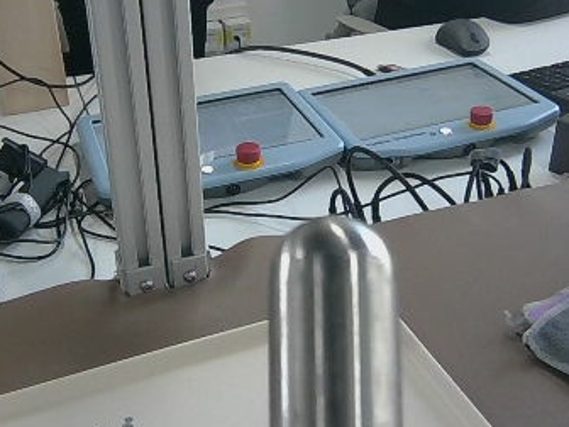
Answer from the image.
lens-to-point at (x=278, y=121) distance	101.6 centimeters
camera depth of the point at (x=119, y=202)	55.0 centimeters
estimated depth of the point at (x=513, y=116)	101.1 centimeters
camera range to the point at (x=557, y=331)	53.4 centimeters
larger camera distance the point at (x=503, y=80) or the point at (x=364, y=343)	the point at (x=503, y=80)
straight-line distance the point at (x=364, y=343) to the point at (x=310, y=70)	116.2 centimeters
